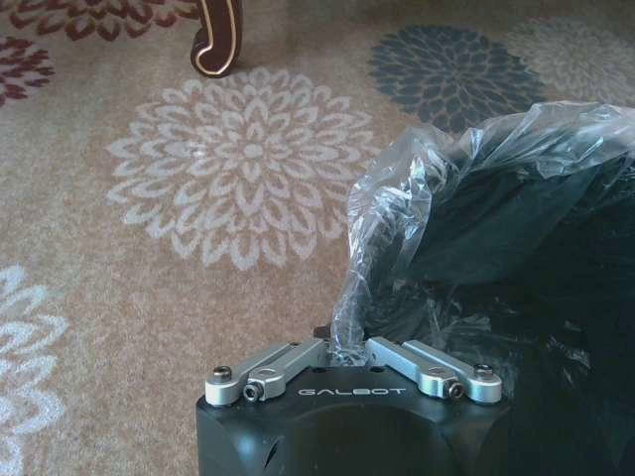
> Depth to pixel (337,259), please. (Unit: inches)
Close to 21.9 inches.
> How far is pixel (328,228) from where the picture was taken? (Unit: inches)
Estimated at 23.0 inches.
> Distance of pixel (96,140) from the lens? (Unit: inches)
Close to 24.7 inches.
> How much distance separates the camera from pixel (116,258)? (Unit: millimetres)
Depth: 523 millimetres.
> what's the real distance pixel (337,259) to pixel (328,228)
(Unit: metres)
They're about 0.053 metres apart.
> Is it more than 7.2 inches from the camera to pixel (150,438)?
yes
